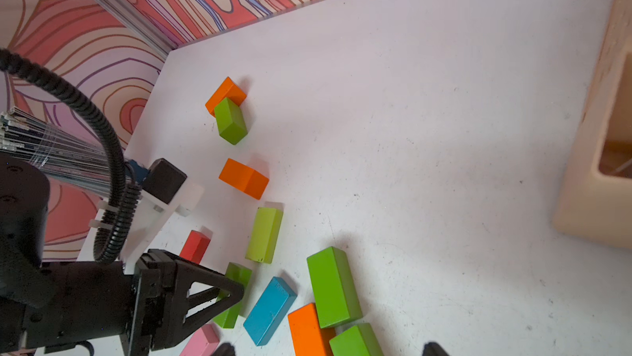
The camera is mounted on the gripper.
The object referred to as the blue block located at (266, 315) is roughly 6.4 cm long.
The picture puts the orange brick located at (242, 177) at a depth of 33.5 cm.
The blue block located at (266, 315) sits 27.5 cm from the camera.
From the image, the width of the blue block located at (266, 315) is estimated at 3.3 cm.
